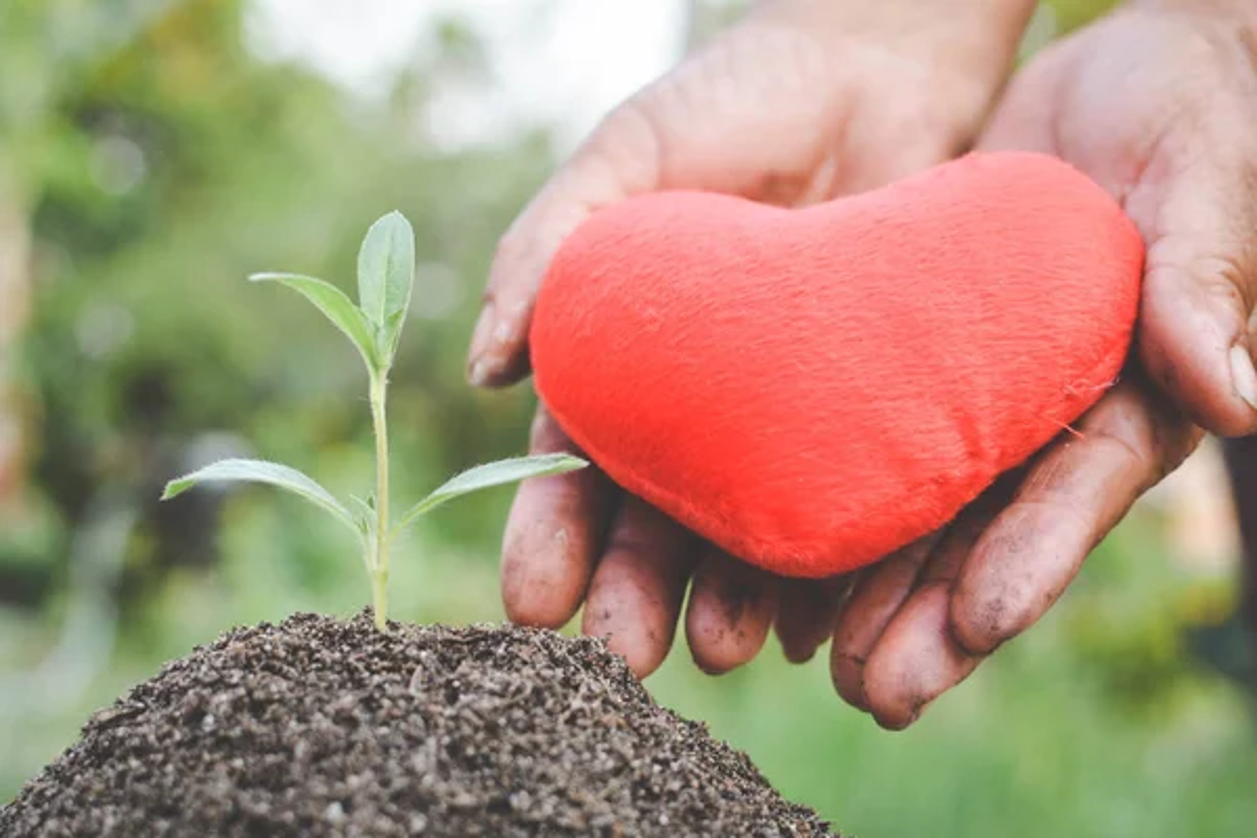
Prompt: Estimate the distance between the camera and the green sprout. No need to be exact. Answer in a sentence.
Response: The distance between the camera and the green sprout comes out to 36 cm.

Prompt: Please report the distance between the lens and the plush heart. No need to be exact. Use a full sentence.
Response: Along the camera's viewing axis, the plush heart is 41 cm out.

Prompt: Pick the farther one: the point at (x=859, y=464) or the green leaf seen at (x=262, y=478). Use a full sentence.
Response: As for the point at (x=859, y=464) and the green leaf seen at (x=262, y=478), the farther away is the point at (x=859, y=464).

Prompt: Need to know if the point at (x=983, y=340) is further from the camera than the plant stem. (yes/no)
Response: Yes

